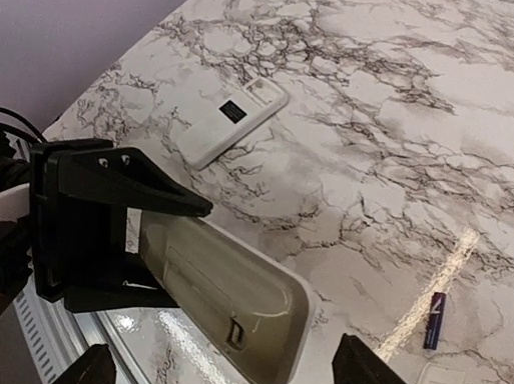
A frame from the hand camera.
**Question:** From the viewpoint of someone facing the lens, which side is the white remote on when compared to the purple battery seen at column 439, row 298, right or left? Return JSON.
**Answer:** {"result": "right"}

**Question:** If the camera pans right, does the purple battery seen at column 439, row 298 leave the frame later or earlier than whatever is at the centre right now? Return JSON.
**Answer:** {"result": "later"}

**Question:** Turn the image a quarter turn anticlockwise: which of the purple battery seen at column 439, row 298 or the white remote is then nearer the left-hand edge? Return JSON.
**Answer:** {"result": "the white remote"}

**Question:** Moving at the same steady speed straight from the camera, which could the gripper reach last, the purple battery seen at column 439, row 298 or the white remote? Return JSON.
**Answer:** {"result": "the white remote"}

